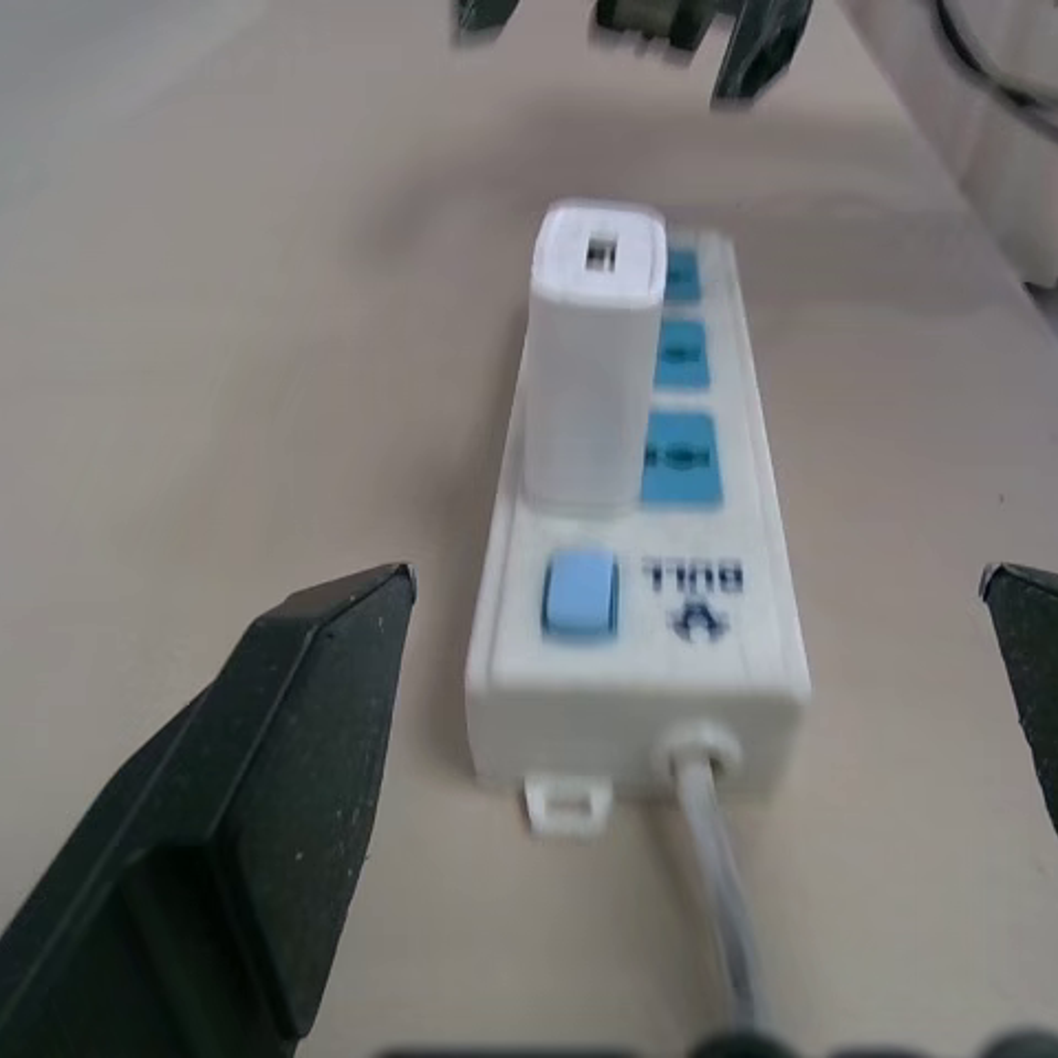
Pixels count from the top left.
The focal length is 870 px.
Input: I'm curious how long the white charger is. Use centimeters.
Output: Approx. 5.5 cm.
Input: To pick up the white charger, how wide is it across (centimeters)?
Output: Approx. 2.2 cm.
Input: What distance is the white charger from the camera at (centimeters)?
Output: Approx. 14.0 cm.
